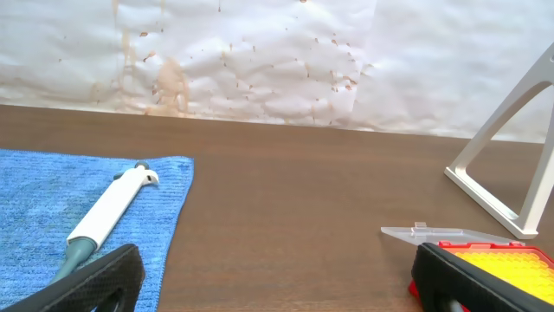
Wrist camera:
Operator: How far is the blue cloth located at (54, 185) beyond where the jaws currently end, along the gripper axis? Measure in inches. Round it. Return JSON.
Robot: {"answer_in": 9}
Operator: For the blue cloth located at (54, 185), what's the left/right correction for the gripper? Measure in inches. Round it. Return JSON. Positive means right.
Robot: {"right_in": -12}
